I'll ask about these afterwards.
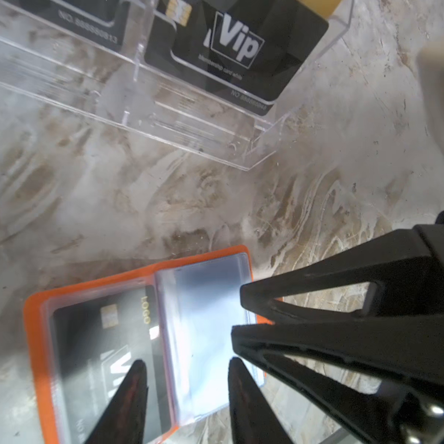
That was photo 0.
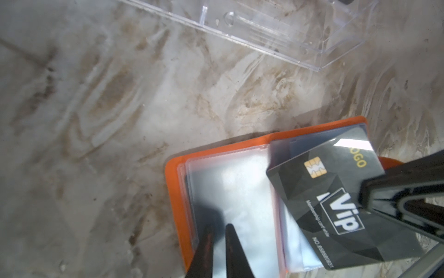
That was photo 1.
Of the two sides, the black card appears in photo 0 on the left.
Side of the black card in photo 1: right.
